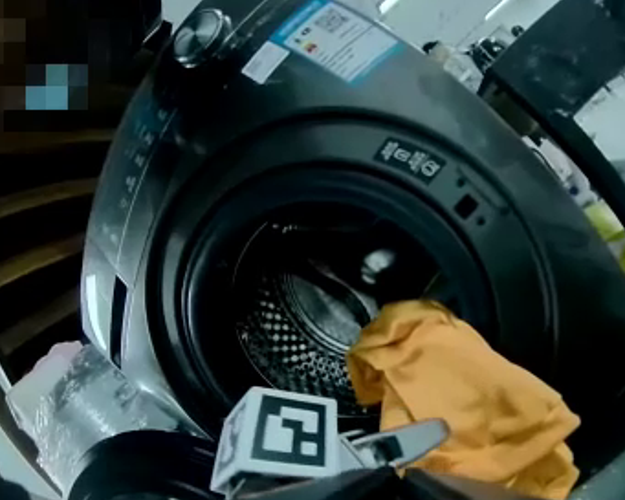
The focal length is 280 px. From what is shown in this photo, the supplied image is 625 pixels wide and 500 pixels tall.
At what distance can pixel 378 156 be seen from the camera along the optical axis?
247 mm

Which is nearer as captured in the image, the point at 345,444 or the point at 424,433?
the point at 345,444

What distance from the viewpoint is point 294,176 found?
10.87 inches

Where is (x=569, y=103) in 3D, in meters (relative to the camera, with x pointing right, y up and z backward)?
(0.355, 0.259, -0.303)

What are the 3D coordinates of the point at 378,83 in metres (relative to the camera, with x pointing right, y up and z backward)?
(0.047, 0.146, -0.232)

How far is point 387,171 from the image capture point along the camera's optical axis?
24.6cm

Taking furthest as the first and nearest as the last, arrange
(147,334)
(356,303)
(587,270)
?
1. (356,303)
2. (147,334)
3. (587,270)

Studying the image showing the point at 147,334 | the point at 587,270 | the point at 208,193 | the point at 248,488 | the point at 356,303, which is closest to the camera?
the point at 248,488

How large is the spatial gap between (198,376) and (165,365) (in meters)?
0.048

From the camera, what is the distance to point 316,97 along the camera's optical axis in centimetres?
24.8

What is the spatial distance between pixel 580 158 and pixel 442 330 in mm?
391

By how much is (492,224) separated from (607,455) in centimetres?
40.3

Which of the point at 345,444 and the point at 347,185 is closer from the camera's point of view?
the point at 345,444

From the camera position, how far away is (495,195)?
21.5 cm

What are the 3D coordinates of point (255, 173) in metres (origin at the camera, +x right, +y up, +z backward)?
(-0.055, 0.074, -0.285)

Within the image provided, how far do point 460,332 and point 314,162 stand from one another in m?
0.220

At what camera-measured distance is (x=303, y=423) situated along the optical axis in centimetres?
17.3

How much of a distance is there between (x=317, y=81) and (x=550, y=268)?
0.273 m

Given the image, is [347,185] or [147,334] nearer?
[347,185]

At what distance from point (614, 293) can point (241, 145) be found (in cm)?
40.9

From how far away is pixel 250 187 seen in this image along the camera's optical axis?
29.2cm

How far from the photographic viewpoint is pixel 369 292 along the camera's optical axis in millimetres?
739

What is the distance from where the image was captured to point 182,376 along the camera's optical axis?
0.360 m
